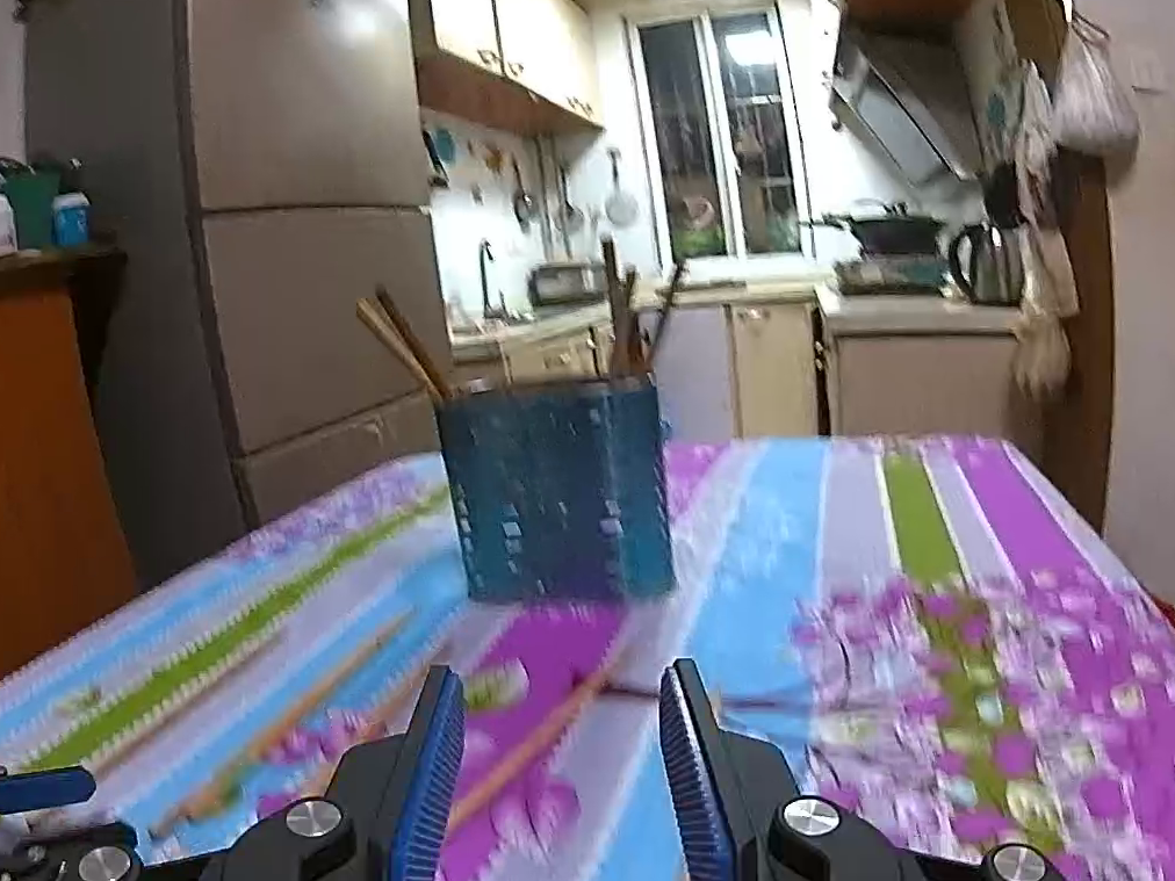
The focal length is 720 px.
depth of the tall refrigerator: 802 millimetres
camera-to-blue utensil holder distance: 429 millimetres
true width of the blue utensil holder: 136 millimetres
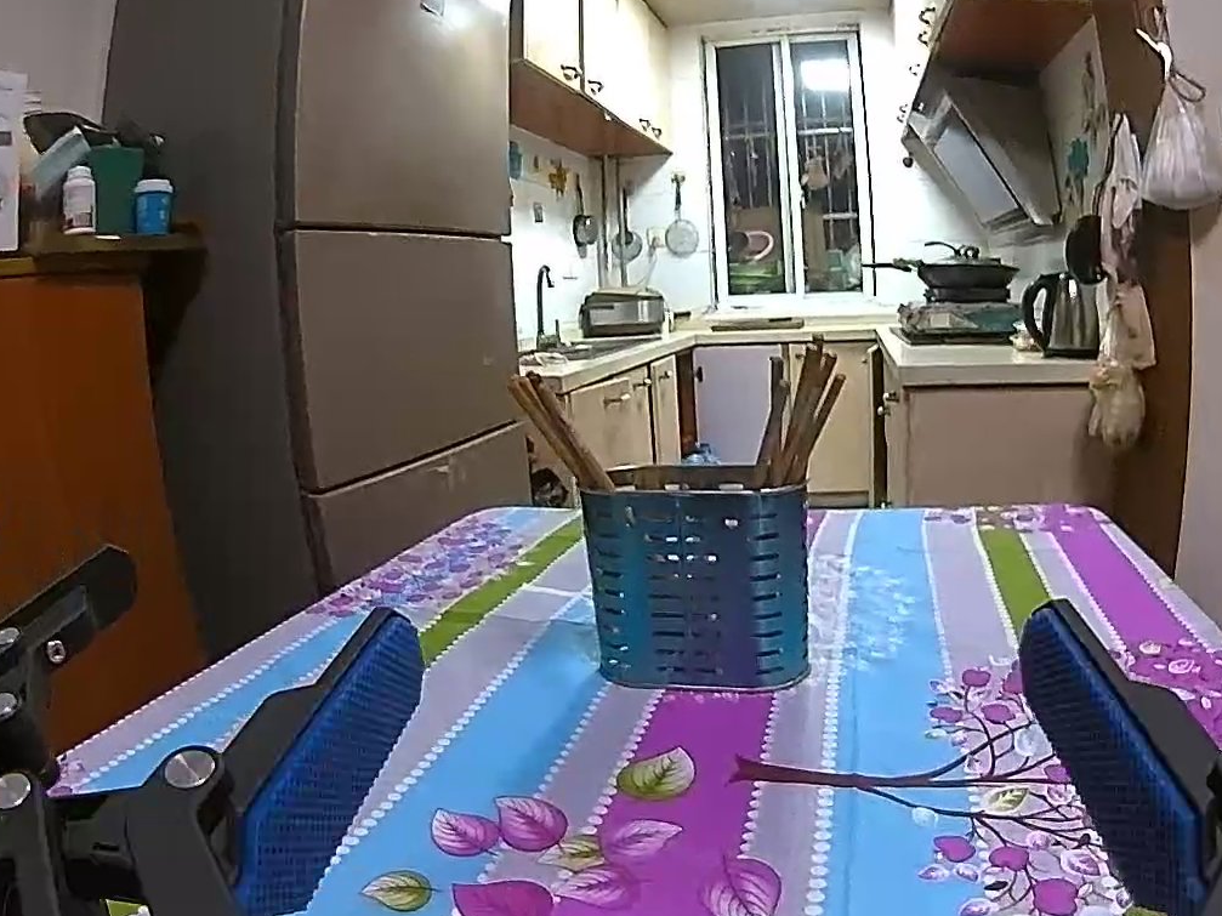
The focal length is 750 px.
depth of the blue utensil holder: 457 millimetres
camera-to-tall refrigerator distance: 805 millimetres
